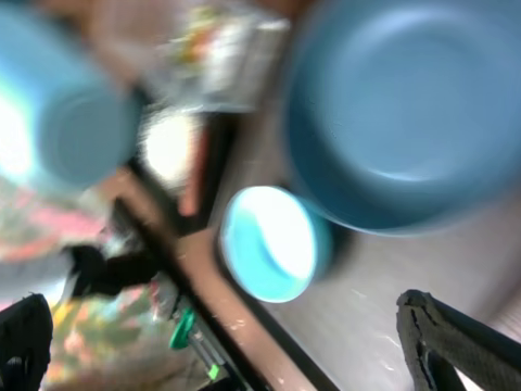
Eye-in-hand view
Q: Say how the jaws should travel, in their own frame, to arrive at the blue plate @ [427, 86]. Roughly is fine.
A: right: 17 cm; up: 3 cm; forward: 22 cm
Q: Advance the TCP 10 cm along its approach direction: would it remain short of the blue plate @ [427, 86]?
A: yep
